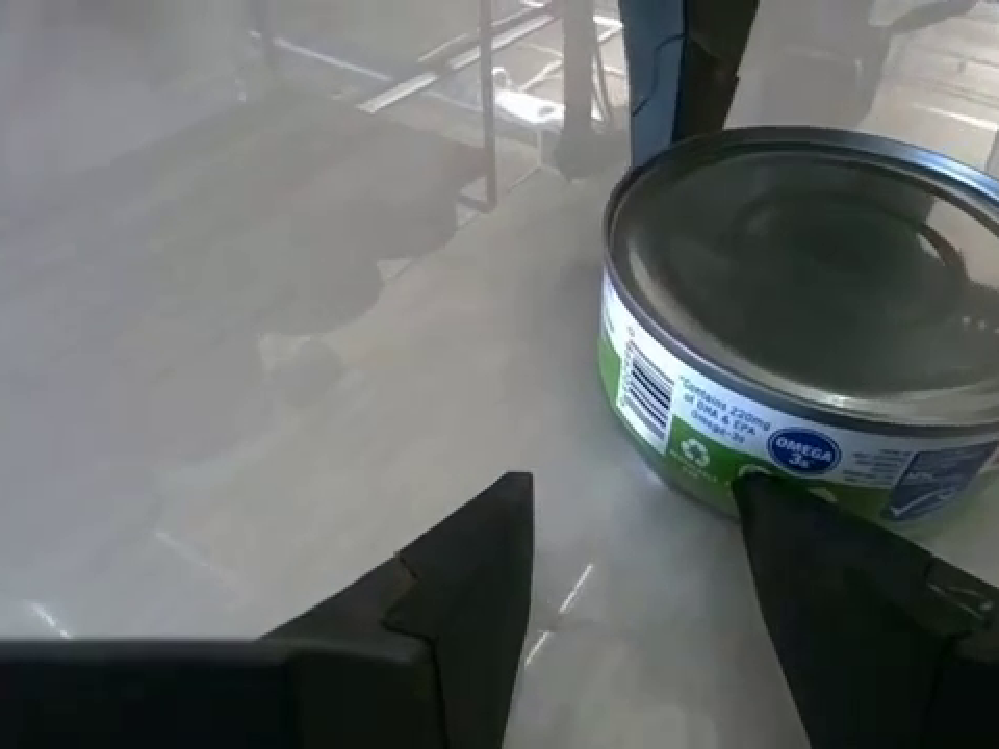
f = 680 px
> right shift needed to reach the silver lid at pixel (856, 277)?
Yes.
> In the tool frame, what's the up/down move from the current aim to the silver lid at pixel (856, 277)? Reply in plain English.
Aligning the fingers with the silver lid at pixel (856, 277), as seen in the wrist camera, takes a vertical move of 3.5 cm up.
> How far does the hand need to go straight ahead to be even with the silver lid at pixel (856, 277)? Reply in plain English.
Projected onto the approach axis, the distance from the fingertips to the silver lid at pixel (856, 277) comes to 0.9 cm.
